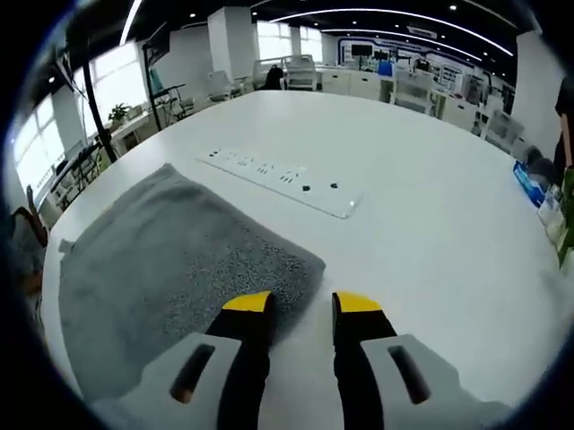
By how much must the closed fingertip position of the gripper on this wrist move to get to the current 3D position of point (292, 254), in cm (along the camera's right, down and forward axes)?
(-1.4, -1.8, 2.1)

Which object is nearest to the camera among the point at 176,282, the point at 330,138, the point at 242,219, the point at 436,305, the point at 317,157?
the point at 436,305

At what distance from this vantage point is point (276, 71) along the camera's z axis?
2.06m

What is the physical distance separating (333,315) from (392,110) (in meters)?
0.61

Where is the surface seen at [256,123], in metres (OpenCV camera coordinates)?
(-0.095, -0.206, 0.417)

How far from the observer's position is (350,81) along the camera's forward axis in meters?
1.91

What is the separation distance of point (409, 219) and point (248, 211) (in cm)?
17.4

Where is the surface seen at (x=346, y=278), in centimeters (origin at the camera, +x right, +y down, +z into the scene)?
(4.0, 5.5, 14.0)

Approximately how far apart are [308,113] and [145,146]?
0.53 meters

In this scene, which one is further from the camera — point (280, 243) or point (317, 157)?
point (317, 157)

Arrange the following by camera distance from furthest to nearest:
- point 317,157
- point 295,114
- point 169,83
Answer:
point 169,83, point 295,114, point 317,157

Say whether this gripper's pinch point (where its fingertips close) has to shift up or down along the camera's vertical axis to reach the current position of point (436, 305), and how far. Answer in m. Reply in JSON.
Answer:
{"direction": "down", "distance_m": 0.024}

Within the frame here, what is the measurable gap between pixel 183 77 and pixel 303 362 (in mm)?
5166

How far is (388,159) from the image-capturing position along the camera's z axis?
10.43 inches

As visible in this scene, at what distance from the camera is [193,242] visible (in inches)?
6.50

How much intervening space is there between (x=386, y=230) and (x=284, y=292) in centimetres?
11.2

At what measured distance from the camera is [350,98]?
0.61 metres

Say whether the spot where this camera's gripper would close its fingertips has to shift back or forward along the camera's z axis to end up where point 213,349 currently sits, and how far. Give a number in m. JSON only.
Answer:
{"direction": "back", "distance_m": 0.077}

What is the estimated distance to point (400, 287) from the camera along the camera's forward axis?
12.8 centimetres

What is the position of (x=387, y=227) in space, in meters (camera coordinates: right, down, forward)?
(0.091, 0.019, 0.172)

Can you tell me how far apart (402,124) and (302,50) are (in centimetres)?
668.0

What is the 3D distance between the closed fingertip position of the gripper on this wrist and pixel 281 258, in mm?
34

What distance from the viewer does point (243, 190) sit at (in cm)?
22.9

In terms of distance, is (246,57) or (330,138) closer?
(330,138)

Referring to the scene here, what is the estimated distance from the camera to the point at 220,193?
229 mm

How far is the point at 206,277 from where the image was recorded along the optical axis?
137mm

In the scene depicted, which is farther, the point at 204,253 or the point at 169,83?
the point at 169,83
